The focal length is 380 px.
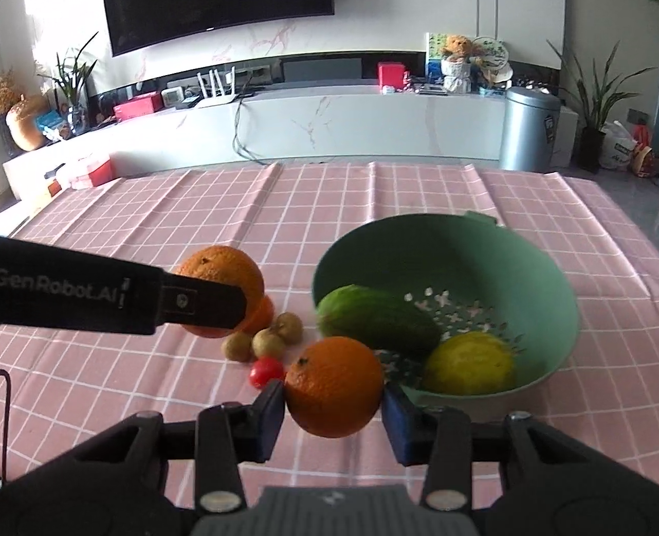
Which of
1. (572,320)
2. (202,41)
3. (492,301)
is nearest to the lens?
(572,320)

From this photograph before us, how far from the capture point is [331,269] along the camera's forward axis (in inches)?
11.52

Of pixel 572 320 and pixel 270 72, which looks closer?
pixel 572 320

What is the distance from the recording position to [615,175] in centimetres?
162.0

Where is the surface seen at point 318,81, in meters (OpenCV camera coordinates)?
(-0.059, -0.968, 1.834)

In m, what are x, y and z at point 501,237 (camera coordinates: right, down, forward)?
(0.148, -0.028, 0.308)

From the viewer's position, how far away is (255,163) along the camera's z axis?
1.80 metres

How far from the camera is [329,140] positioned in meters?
1.73

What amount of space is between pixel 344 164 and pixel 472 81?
141.0cm

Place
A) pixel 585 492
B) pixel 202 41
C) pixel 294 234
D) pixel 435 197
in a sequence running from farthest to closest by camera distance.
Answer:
pixel 202 41 > pixel 435 197 > pixel 294 234 > pixel 585 492

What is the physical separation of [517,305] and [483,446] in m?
0.26

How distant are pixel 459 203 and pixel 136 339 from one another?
0.44 meters

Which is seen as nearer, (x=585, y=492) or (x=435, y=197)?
(x=585, y=492)

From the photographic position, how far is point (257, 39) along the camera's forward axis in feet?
5.46

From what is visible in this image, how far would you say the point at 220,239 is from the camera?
1.547 feet

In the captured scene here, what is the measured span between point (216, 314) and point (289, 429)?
0.17m

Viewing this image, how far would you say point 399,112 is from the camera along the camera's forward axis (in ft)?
5.33

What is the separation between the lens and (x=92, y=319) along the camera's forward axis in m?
0.07

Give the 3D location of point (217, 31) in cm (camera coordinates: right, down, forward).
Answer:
(-56.6, -121.1, 162.9)

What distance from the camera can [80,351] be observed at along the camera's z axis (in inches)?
12.91

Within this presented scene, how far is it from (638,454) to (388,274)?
270 mm

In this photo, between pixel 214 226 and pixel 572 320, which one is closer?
pixel 572 320

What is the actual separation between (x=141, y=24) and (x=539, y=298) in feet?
6.89
